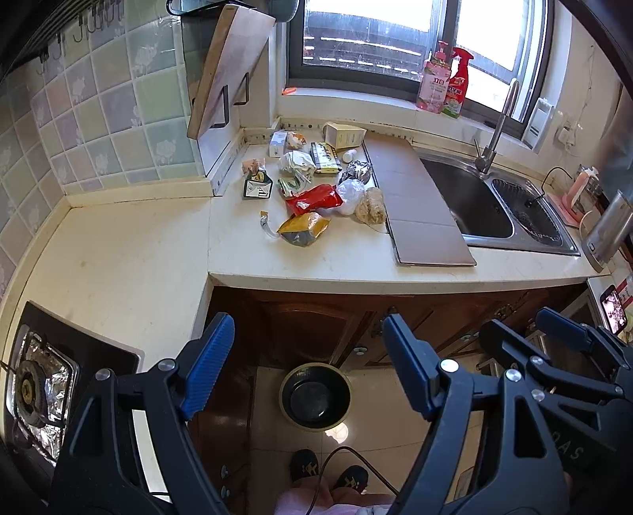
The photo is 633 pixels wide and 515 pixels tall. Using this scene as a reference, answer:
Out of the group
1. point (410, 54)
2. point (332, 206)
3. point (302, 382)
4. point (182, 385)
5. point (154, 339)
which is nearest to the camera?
point (182, 385)

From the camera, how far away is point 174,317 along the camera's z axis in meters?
0.30

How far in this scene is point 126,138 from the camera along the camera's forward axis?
35.1cm

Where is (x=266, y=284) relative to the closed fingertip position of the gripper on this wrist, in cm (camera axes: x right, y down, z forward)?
(-6.6, 1.9, 23.5)

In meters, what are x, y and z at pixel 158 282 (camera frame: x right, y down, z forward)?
(-0.242, 0.053, 0.332)

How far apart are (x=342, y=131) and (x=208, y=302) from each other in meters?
0.50

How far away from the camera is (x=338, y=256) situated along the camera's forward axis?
1.263ft

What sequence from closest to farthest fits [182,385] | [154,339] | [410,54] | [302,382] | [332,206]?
[182,385], [154,339], [332,206], [410,54], [302,382]

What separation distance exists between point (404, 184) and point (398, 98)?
1.501 ft

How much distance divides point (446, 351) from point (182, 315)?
2.953ft

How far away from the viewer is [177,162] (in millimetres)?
411

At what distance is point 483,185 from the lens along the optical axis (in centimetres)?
65.5

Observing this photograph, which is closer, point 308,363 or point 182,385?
point 182,385

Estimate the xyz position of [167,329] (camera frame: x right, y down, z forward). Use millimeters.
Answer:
(-199, 111, 286)

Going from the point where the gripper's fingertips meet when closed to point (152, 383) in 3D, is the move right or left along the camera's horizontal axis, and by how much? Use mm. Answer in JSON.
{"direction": "left", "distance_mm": 56}

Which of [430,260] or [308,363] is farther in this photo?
[308,363]

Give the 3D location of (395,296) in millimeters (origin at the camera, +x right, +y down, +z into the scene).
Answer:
(145, 81, 395)

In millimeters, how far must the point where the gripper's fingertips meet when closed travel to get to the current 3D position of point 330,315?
348

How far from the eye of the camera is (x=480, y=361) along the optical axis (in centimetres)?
96.3

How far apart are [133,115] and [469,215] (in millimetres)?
1006

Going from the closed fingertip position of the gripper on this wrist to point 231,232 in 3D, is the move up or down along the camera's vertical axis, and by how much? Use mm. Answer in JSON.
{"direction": "up", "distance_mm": 64}

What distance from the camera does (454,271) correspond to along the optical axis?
1.232 feet

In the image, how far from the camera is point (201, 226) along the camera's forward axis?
1.356 feet

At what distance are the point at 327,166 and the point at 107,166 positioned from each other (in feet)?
1.69

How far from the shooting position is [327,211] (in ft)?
1.49

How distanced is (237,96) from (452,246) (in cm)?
56.2

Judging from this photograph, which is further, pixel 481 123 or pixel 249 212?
pixel 481 123
